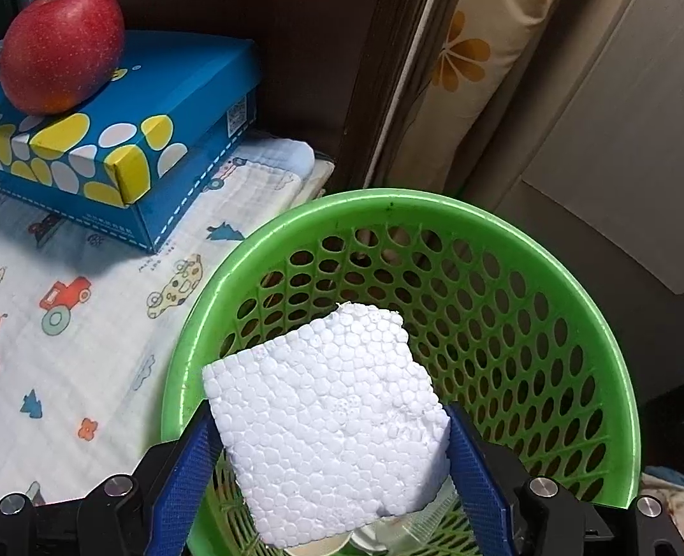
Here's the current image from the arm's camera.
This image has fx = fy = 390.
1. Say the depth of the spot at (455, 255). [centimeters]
~26.5 cm.
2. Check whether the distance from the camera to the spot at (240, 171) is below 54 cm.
Yep.
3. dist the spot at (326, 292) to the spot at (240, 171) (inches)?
~4.6 in.
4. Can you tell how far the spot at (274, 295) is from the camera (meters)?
~0.239 m.
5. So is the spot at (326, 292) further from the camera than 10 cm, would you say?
Yep.
